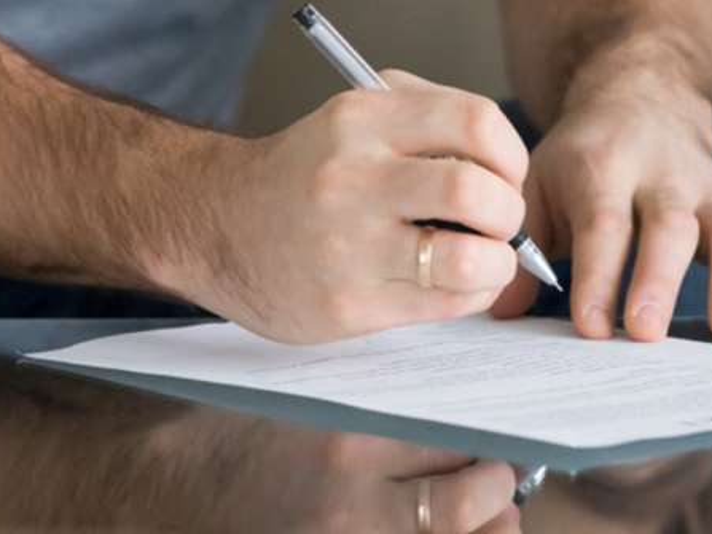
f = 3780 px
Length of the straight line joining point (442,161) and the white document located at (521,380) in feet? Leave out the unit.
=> 0.3
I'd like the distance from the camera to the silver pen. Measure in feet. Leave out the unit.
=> 4.4
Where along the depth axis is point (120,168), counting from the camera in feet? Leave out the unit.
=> 4.5
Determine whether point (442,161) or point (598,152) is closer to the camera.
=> point (442,161)
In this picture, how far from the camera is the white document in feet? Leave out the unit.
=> 4.3
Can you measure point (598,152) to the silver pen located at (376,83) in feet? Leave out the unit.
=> 0.5
